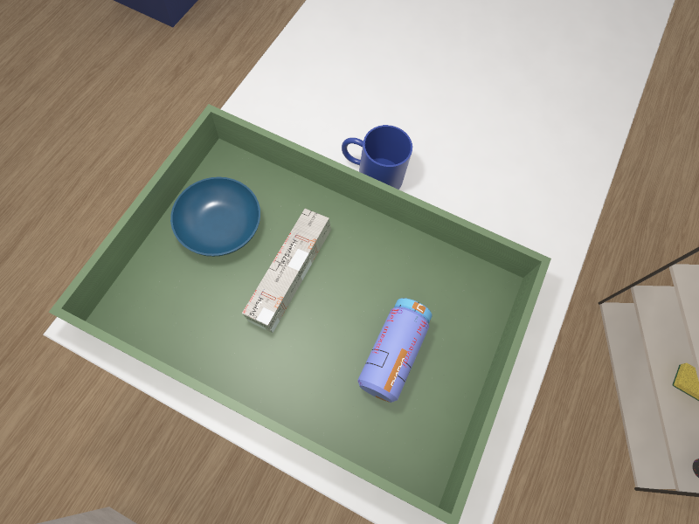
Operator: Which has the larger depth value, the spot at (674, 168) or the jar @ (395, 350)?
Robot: The spot at (674, 168)
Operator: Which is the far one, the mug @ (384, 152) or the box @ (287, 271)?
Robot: The mug
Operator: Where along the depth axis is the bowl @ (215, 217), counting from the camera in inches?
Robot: 31.5 inches
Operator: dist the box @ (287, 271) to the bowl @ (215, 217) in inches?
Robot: 6.7 inches
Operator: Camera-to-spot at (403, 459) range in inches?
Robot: 26.9 inches
